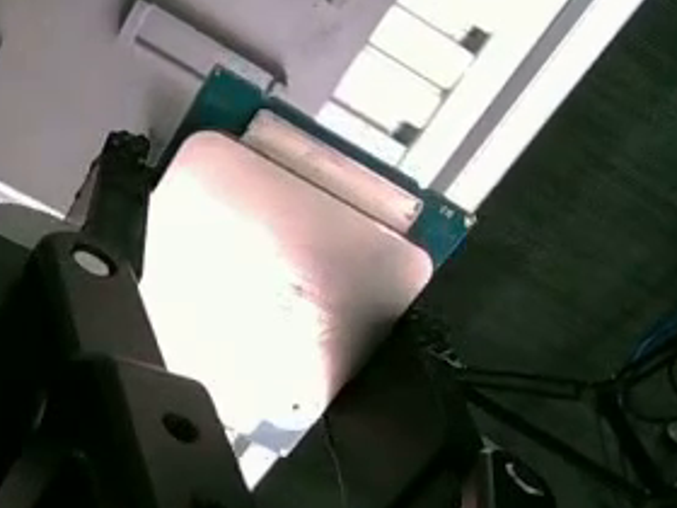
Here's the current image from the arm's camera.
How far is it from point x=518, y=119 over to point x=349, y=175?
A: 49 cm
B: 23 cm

B

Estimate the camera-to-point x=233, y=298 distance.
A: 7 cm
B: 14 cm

B

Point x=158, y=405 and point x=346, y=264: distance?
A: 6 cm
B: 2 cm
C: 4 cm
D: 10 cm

A

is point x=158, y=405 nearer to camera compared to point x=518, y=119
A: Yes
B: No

A

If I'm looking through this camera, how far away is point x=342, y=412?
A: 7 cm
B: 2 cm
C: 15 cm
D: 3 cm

C

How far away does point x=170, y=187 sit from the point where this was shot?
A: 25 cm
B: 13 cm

B

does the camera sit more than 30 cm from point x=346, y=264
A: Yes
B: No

B

